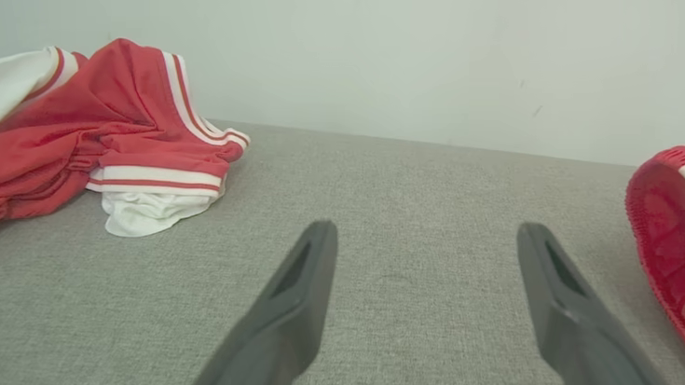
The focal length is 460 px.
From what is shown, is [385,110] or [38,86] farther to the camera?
[385,110]

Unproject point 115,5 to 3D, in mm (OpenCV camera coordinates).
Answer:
(-290, -241, 640)

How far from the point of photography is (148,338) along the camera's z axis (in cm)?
23.3

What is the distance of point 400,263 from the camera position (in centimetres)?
27.8

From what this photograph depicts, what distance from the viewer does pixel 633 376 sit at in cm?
6.0

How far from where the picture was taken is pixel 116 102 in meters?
0.356

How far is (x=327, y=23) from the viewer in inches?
24.19

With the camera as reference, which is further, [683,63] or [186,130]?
[683,63]

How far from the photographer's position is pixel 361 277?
0.878 feet

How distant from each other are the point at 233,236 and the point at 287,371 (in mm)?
230

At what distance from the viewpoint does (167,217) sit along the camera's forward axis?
314 millimetres

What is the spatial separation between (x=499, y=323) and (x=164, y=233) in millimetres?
215

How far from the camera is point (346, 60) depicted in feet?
2.077

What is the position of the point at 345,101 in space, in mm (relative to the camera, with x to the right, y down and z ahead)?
(6, -129, 658)

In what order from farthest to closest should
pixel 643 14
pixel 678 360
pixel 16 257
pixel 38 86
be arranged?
pixel 643 14
pixel 38 86
pixel 16 257
pixel 678 360

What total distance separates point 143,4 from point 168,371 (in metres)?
0.557

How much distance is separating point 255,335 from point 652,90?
2.339 ft

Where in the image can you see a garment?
[10,148]
